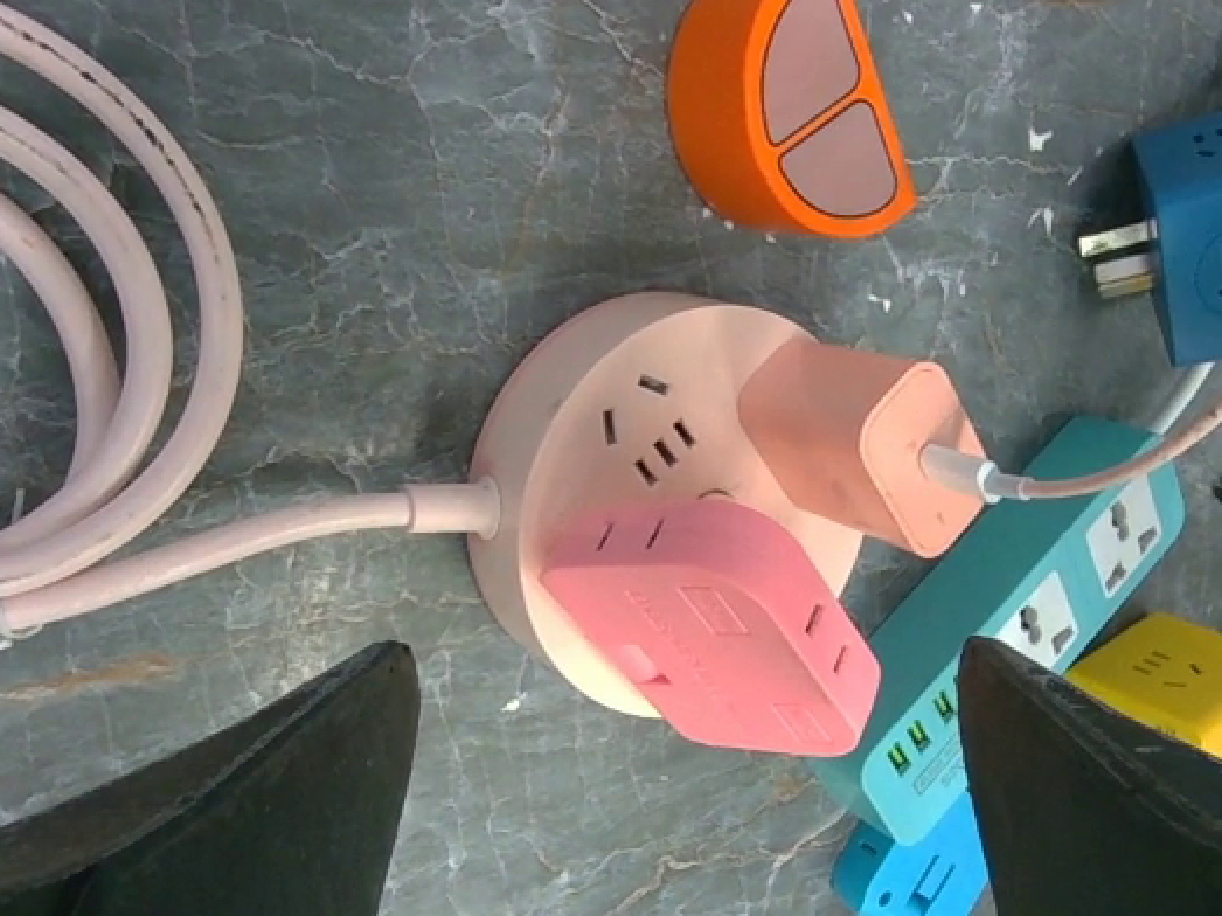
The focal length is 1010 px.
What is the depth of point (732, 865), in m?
0.319
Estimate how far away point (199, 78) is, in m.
0.180
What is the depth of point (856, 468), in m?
0.205
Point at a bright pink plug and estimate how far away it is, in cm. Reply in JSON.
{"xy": [683, 580], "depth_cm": 18.8}
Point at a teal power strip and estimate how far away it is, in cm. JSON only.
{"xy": [1047, 561], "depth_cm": 31.8}
